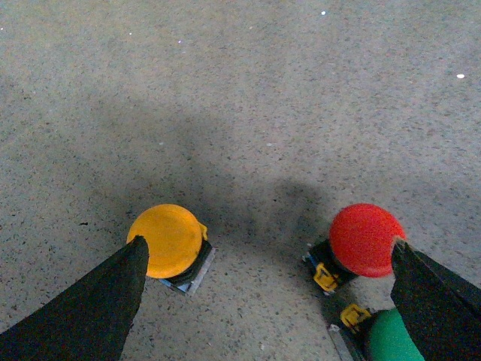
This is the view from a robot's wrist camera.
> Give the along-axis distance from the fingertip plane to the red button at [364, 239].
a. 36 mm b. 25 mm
a
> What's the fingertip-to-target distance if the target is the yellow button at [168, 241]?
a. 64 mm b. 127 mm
a
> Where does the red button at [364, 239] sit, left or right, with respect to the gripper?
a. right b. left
a
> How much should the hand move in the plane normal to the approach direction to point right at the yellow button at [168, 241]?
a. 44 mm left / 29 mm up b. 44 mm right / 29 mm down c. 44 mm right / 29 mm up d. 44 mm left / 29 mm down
d
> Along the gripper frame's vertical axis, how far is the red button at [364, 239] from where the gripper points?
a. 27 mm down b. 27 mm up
a
